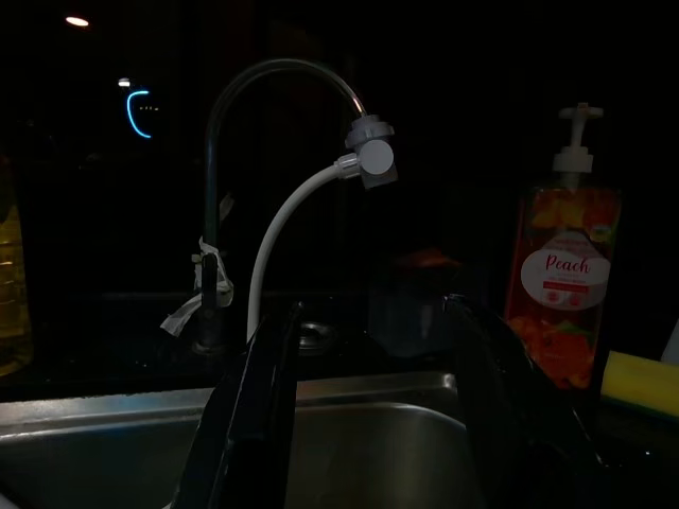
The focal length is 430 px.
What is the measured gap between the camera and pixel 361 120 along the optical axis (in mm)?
390

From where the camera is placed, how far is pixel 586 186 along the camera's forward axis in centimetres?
42.0

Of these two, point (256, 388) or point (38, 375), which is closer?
point (256, 388)

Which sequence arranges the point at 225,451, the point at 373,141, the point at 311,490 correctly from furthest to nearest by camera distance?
the point at 311,490, the point at 373,141, the point at 225,451

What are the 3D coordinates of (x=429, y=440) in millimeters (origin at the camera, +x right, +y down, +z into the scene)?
(95, 205, 451)

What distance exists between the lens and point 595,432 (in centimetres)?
38.2

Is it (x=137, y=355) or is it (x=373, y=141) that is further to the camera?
(x=137, y=355)

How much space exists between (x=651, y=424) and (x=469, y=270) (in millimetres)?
227

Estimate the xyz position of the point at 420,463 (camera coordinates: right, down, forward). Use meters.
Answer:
(0.085, 0.228, 0.447)

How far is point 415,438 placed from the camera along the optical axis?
45.7 cm

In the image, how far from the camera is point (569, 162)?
1.403 ft

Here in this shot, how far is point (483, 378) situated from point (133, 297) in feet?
1.644

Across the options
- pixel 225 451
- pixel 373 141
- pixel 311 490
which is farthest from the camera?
pixel 311 490

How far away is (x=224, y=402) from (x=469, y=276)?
480mm

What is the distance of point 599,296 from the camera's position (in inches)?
16.75

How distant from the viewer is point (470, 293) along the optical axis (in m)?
0.523

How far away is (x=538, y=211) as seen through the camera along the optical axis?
0.430 m

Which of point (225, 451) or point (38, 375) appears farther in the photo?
point (38, 375)

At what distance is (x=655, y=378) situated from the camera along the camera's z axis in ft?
1.375

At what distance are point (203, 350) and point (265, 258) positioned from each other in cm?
14.9

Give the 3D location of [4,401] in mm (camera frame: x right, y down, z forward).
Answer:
(-314, 145, 399)

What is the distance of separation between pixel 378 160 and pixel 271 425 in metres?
0.318

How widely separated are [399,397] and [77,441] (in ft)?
1.064
